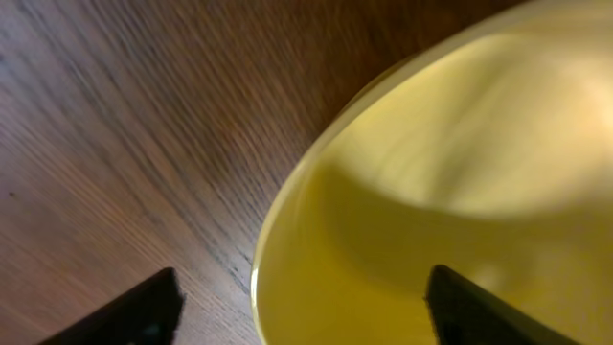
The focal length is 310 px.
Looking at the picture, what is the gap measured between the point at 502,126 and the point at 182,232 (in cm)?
11.7

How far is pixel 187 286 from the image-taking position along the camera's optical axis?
135 millimetres

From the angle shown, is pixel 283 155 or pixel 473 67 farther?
pixel 283 155

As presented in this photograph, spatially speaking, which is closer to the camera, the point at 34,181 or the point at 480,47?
the point at 480,47

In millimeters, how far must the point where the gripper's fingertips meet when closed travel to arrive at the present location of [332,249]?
19

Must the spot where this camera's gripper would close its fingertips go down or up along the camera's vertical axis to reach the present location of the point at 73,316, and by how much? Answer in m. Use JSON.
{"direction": "down", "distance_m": 0.036}

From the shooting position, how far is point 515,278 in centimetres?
10.9

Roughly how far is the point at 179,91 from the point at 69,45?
0.03 meters

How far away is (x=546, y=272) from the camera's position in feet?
0.34

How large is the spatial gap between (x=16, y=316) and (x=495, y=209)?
0.722 feet

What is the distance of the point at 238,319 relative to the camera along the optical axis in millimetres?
144

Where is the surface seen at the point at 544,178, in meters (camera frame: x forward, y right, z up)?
(0.101, 0.078, -0.002)

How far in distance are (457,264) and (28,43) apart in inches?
6.19

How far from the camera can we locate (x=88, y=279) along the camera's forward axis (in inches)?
5.37

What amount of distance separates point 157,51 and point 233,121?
0.03 m

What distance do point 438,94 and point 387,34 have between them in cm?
2.2

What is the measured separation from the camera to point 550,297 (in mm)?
101

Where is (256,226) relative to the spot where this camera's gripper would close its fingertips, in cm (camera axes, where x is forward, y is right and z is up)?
(2.2, -1.8, 1.4)

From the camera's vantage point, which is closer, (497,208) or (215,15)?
(215,15)

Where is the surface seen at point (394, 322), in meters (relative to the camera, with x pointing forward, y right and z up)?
(0.113, 0.031, -0.054)

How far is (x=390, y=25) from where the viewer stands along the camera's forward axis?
83 mm

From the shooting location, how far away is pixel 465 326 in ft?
0.25

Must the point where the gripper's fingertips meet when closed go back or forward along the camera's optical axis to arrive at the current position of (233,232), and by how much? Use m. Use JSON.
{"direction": "forward", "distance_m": 0.024}

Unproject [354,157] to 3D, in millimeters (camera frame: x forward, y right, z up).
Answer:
(97, 15, 5)

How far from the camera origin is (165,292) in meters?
0.09
